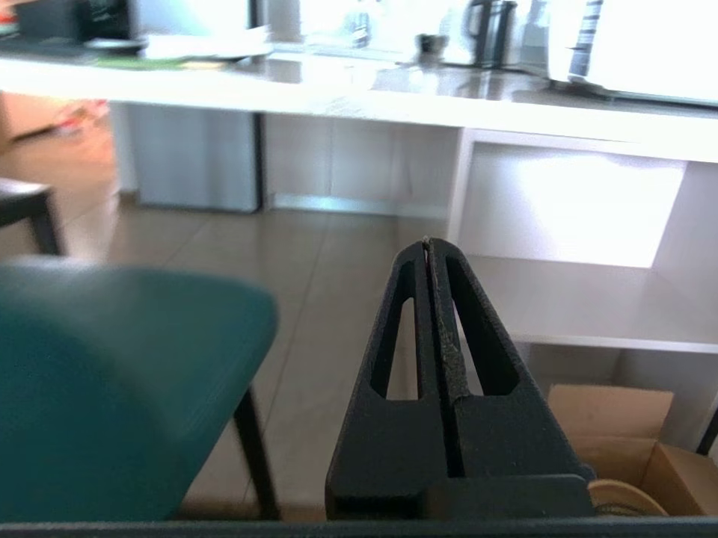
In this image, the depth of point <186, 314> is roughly 56.7 centimetres.
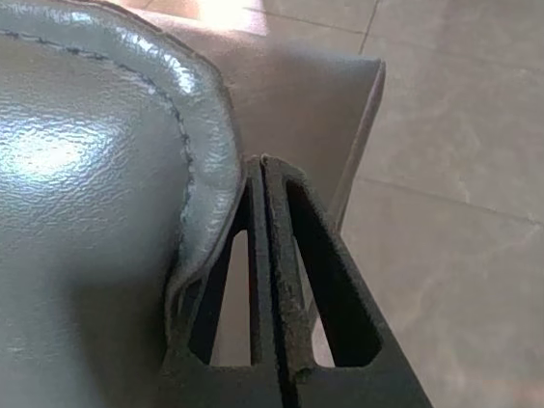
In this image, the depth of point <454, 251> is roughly 116.6 centimetres.
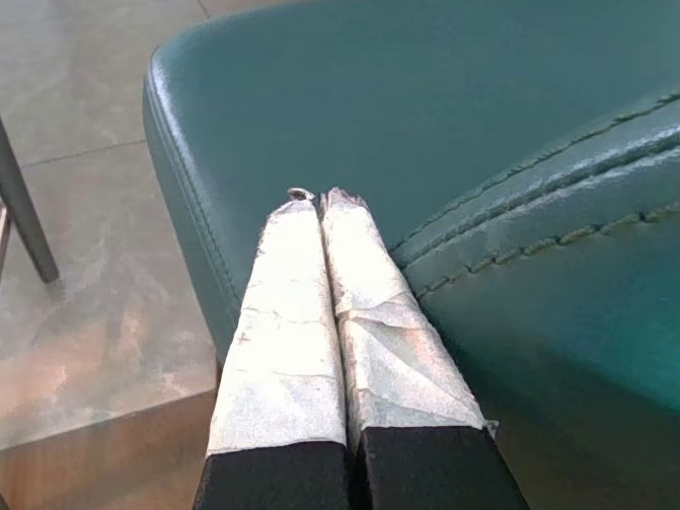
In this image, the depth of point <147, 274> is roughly 104.8 centimetres.
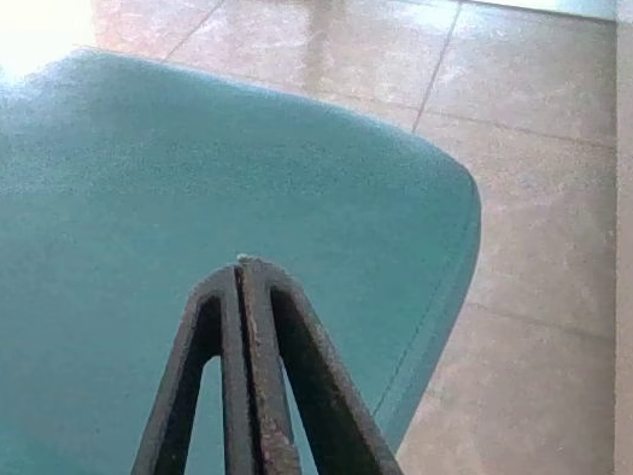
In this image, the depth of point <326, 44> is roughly 205.0 centimetres.
